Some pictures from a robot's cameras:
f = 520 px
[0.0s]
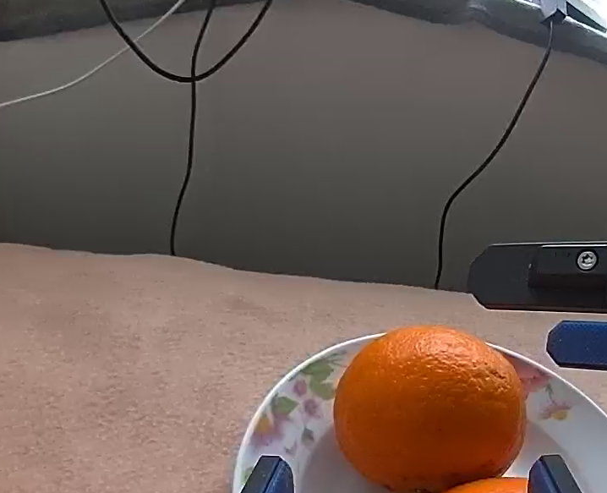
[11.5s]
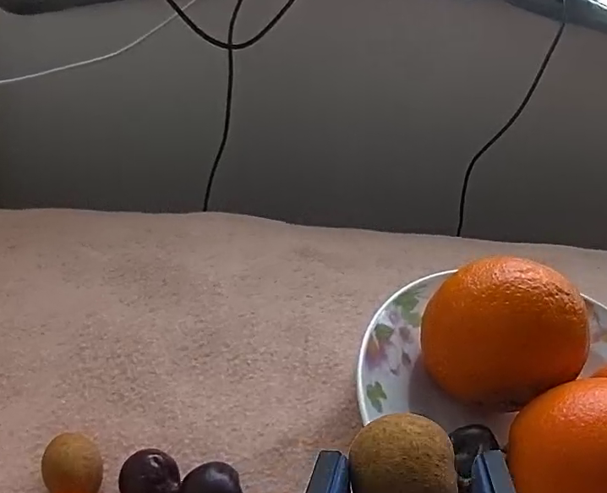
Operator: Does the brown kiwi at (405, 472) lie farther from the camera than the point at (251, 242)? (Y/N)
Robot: N
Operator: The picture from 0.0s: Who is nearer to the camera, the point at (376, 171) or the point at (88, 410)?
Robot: the point at (88, 410)
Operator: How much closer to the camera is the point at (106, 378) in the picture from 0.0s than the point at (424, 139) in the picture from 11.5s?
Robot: 21.9 cm
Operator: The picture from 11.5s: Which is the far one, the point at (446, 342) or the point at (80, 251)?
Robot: the point at (80, 251)
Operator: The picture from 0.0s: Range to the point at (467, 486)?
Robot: 14.6 cm
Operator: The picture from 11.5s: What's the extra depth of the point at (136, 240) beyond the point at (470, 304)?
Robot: 11.2 cm
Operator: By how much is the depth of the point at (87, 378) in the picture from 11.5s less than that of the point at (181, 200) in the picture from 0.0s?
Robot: 22.7 cm
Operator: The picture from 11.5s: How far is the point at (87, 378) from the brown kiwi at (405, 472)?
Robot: 16.6 cm
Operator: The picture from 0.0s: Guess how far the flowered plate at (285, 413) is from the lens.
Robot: 19.8 cm
